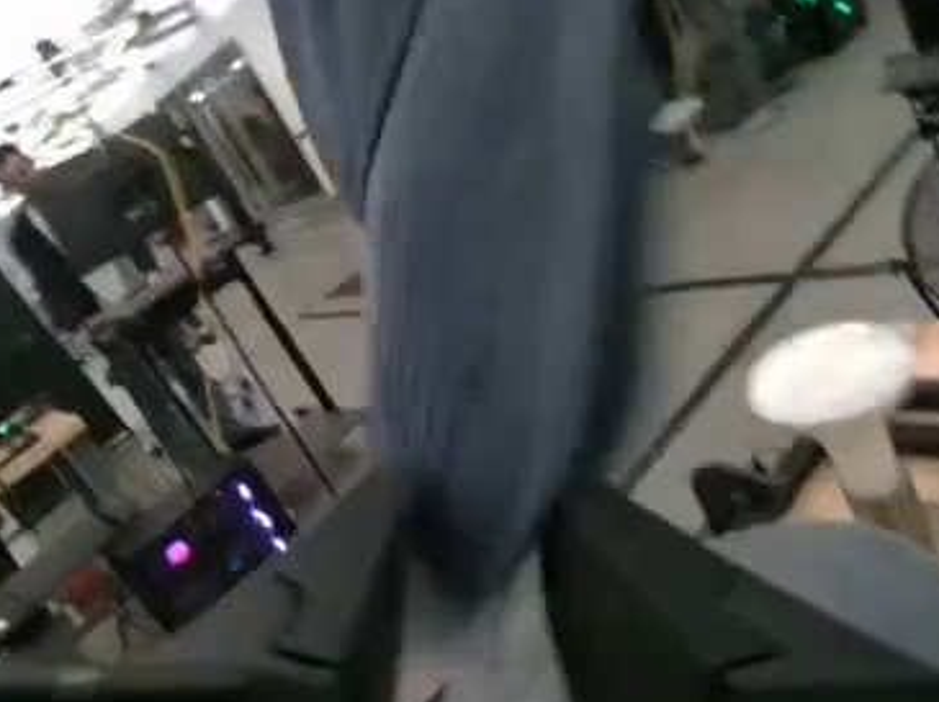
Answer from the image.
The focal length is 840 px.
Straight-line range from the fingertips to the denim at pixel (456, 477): 1.0 cm.
